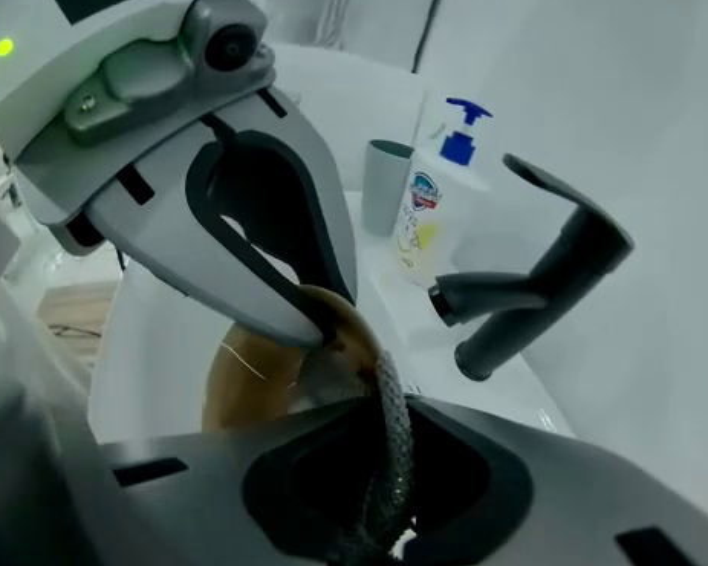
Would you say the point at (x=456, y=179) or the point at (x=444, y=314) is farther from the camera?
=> The point at (x=456, y=179) lies farther out.
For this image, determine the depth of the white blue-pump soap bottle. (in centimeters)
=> The depth is 20.8 cm.
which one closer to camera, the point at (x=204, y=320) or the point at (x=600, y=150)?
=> Should be the point at (x=600, y=150).
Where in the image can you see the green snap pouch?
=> No green snap pouch in view, so I can't say.
